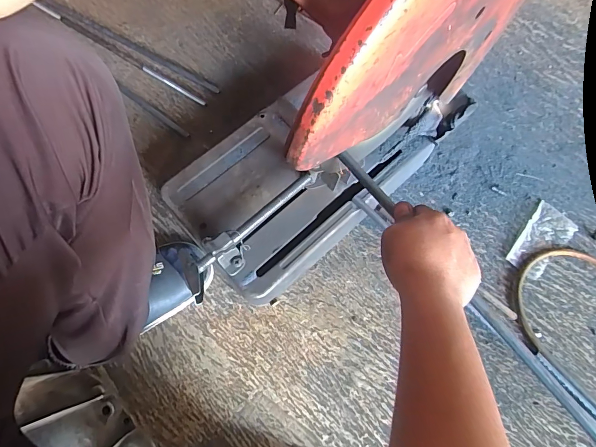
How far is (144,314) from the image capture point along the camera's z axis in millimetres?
535

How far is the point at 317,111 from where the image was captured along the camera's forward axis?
0.27m

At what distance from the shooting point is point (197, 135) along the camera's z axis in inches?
28.24

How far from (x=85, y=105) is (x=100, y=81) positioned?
0.03 meters

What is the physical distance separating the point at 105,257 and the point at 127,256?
0.04m

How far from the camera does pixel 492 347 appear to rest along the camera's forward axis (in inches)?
24.49

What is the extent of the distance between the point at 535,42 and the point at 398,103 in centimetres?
70.4

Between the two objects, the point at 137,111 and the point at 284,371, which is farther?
the point at 137,111

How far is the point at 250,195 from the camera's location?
61.1cm

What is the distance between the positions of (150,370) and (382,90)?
0.55m

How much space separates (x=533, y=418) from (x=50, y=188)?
0.72 m

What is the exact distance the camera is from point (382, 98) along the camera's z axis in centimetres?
30.3

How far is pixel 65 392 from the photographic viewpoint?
520 millimetres

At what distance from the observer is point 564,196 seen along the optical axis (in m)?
0.71

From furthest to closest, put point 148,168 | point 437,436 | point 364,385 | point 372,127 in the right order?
point 148,168 → point 364,385 → point 372,127 → point 437,436

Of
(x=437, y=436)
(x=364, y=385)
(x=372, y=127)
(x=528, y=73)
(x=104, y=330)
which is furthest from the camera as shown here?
(x=528, y=73)

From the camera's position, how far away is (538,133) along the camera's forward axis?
0.75 meters

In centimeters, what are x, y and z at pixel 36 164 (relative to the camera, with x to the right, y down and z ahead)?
(-19.1, -4.3, 27.3)

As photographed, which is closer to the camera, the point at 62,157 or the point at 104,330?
the point at 62,157

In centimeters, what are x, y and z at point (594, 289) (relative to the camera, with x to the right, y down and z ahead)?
(51.9, 11.5, 65.3)

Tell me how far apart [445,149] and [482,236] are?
0.18 meters

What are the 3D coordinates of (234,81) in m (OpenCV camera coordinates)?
(-0.130, -0.289, 0.759)

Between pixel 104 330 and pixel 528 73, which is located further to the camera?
pixel 528 73
